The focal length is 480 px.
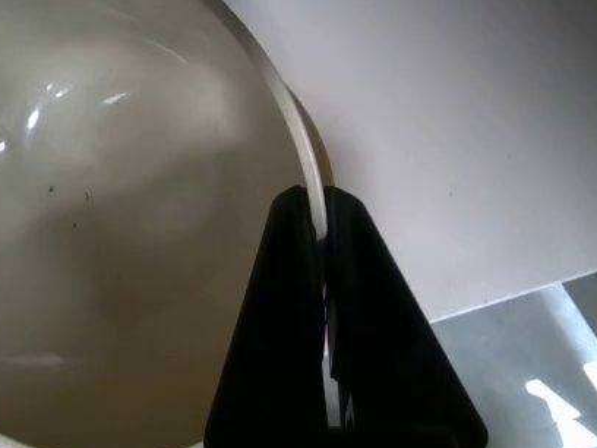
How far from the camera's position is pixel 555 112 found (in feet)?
0.572

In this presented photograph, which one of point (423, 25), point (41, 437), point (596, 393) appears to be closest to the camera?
point (41, 437)

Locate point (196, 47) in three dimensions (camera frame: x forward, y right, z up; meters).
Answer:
(0.151, -0.033, 0.057)

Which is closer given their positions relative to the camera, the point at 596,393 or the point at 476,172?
the point at 476,172

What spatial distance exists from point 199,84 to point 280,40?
4.6 cm

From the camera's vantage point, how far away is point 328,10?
0.608 feet

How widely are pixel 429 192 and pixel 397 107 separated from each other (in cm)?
3.5

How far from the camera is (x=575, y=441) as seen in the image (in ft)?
1.835

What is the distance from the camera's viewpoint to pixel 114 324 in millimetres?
171

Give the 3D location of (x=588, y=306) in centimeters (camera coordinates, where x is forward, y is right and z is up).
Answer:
(42.3, 25.0, -7.1)

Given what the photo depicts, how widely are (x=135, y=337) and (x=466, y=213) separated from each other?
0.129 m

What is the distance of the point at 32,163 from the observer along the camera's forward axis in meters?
0.169

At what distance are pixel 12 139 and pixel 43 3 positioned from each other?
0.051 metres

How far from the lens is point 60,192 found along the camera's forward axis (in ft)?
0.566

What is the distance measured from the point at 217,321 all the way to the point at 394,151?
0.091m

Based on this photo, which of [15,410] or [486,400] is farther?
[486,400]

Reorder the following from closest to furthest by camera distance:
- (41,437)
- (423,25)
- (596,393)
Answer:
(41,437) < (423,25) < (596,393)

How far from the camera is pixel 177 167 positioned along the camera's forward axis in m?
0.171

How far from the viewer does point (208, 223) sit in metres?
0.173

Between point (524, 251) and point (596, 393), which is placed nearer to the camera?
point (524, 251)

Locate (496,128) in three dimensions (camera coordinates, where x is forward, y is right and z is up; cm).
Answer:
(17.8, 7.2, 3.5)

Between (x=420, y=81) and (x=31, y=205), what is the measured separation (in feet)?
0.497

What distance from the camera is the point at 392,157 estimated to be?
0.184 m
